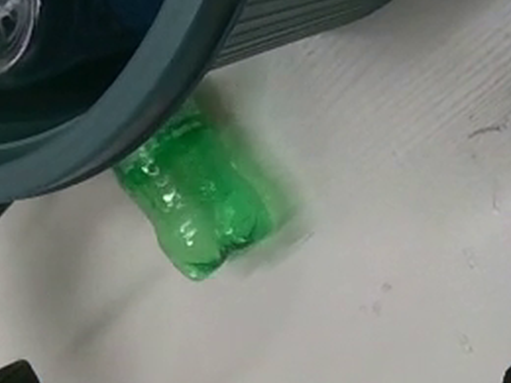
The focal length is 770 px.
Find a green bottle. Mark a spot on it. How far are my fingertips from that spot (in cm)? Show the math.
Where the fingertips would meet: at (266, 376), depth ≈ 14.9 cm
Green bottle: at (191, 179), depth ≈ 42.5 cm
Forward = object depth - fingertip depth = 42.5 - 14.9 = 27.6 cm
Right of the fingertips ≈ -5.3 cm
Down from the fingertips ≈ -7.8 cm
Distance = √(forward² + right² + down²) = √(27.6² + (-5.3)² + (-7.8)²) = 29.2 cm
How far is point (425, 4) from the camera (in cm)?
37.1
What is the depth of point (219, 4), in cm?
15.4
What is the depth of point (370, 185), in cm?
41.6
